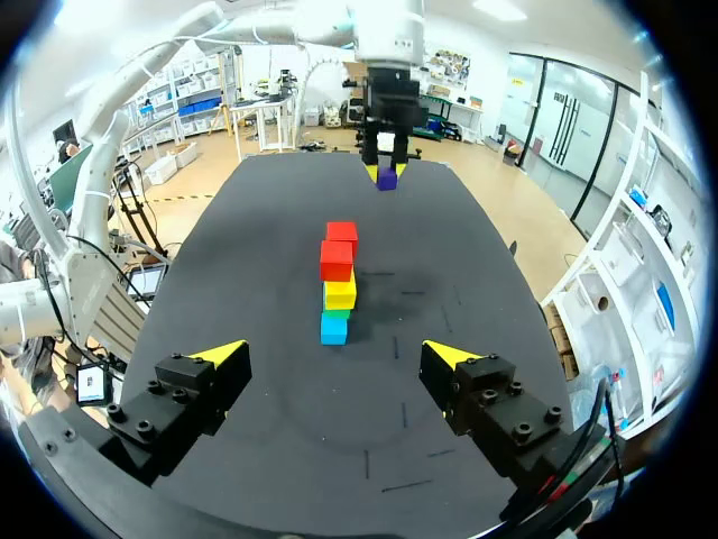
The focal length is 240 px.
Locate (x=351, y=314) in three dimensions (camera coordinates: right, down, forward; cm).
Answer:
(1.1, 7.2, 31.7)

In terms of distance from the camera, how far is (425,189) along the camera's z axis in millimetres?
573

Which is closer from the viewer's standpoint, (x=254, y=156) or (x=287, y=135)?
(x=254, y=156)

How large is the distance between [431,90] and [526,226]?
321.1 cm

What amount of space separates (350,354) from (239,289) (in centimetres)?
18.9

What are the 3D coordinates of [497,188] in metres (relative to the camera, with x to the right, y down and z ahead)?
(1.953, -0.933, 2.453)

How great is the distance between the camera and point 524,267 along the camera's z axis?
1.518 m

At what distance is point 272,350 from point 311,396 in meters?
0.076

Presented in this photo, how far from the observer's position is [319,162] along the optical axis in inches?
25.40

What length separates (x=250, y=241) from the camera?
0.405 m

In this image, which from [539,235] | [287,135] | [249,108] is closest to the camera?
[249,108]

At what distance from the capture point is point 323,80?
10.472ft

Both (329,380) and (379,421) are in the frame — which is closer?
(379,421)

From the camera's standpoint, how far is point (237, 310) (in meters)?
0.308

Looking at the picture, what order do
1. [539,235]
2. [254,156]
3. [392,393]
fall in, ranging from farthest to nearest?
[539,235], [254,156], [392,393]

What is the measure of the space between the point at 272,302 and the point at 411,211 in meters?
0.345

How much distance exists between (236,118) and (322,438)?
251.0 centimetres

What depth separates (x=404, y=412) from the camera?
22.6 centimetres

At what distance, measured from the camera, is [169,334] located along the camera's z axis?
0.266 metres

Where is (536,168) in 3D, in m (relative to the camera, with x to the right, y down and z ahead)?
(3.405, -1.633, 2.905)

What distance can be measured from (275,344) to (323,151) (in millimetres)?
2890

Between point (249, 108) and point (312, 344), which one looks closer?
point (312, 344)

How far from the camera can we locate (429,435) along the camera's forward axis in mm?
205
